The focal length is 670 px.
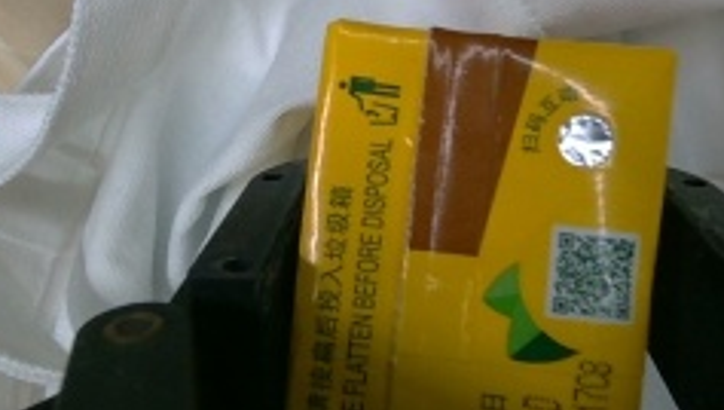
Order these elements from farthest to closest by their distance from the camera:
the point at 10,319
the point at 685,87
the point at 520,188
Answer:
the point at 685,87
the point at 10,319
the point at 520,188

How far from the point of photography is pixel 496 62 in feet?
0.23

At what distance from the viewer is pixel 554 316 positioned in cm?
7.1

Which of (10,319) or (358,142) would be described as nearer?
(358,142)

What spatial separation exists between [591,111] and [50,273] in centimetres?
14.4

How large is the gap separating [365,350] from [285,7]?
0.358ft

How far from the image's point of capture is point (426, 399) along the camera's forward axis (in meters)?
0.07

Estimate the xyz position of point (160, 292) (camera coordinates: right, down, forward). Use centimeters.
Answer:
(-4.7, 2.0, 16.0)

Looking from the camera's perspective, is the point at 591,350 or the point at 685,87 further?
the point at 685,87

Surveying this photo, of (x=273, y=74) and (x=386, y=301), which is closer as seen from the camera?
(x=386, y=301)

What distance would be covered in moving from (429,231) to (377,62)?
19 millimetres

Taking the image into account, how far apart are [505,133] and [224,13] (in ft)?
0.34

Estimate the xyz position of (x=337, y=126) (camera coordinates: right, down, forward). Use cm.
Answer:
(-0.3, -0.9, 7.2)

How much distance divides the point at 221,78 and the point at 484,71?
104 mm

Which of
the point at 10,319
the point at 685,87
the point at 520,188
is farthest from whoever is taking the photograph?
the point at 685,87

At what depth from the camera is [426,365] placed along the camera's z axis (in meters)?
0.07

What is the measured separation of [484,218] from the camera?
0.233ft

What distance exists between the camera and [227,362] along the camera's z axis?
0.238ft

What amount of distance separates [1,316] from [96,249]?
0.076 feet

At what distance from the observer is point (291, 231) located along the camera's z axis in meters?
0.08

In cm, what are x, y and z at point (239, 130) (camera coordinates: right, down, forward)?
(-2.7, -1.7, 15.0)

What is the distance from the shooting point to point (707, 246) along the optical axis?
2.99 inches

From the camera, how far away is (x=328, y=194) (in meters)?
0.07
